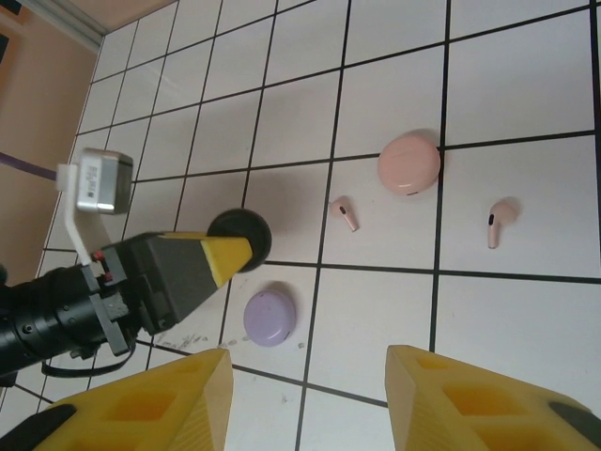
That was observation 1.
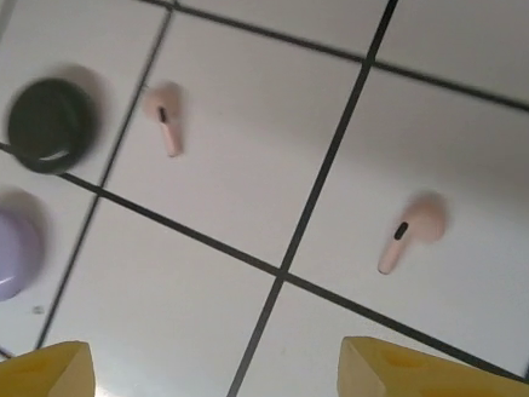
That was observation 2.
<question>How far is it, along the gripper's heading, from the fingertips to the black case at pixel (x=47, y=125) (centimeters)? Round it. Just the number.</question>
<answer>16</answer>
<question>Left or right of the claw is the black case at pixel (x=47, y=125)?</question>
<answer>left</answer>
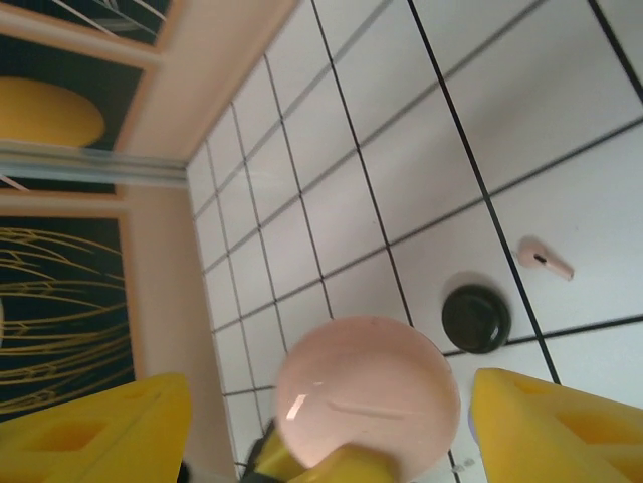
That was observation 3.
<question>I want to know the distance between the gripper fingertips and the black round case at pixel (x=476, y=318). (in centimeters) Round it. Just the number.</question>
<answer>21</answer>
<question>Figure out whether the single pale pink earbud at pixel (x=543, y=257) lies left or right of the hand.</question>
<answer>right</answer>
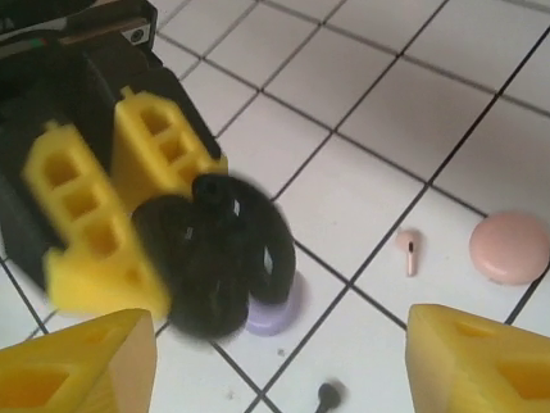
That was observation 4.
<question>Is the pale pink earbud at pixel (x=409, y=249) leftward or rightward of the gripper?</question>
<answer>right</answer>
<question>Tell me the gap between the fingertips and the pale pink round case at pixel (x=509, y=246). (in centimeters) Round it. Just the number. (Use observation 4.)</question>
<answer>29</answer>
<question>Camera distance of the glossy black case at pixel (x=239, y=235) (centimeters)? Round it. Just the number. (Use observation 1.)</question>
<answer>28</answer>
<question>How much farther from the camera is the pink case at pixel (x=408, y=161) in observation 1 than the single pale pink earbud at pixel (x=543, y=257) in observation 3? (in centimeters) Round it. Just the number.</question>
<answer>5</answer>
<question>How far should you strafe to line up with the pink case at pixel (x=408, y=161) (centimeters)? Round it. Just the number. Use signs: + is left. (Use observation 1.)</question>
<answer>-8</answer>
